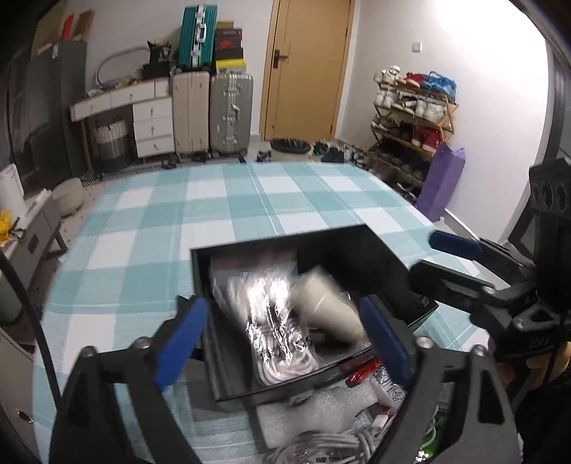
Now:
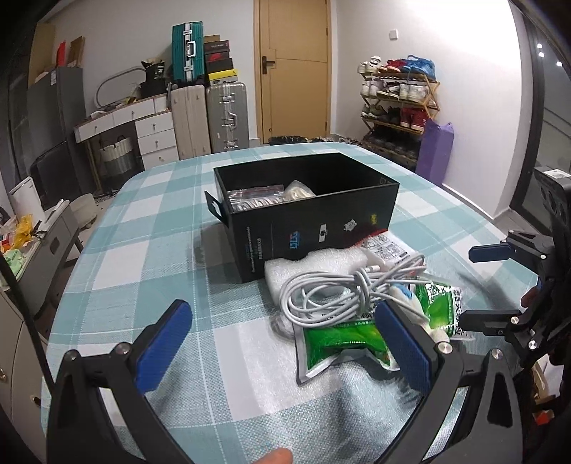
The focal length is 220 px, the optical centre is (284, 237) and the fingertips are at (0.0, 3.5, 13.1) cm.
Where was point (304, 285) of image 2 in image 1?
[301, 449]
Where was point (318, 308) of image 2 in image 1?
out of view
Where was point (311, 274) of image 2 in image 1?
[310, 435]
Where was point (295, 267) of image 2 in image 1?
[293, 418]
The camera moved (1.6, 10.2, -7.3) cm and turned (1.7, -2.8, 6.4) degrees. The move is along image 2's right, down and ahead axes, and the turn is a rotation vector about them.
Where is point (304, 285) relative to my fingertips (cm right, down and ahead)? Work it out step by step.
Same point in image 1: (301, 449)
Lens distortion: too large to triangulate
Estimated depth: about 15.8 cm
Right of the camera = (x - centre x) * depth / focal length = (304 - 284) * 15.8 / 220 = 1.4 cm
Down from the camera = (y - centre y) * depth / focal length = (285 - 237) * 15.8 / 220 = 3.4 cm
Offset = (right, down, depth) - fingertips = (1.4, 3.4, 15.8) - (0.0, 3.5, 13.1) = (1.4, -0.1, 2.7) cm
If I closed now, would that point be between the fingertips? no
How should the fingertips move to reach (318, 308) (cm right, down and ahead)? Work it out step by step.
Same point in image 1: out of view, so can't triangulate
Estimated depth: about 14.4 cm
Right of the camera: about 2.3 cm
Down from the camera: about 4.9 cm
Offset = (right, down, depth) - fingertips = (2.3, 4.9, 14.4) - (0.0, 3.5, 13.1) = (2.3, 1.4, 1.3) cm
If I closed now, would that point be between the fingertips? maybe
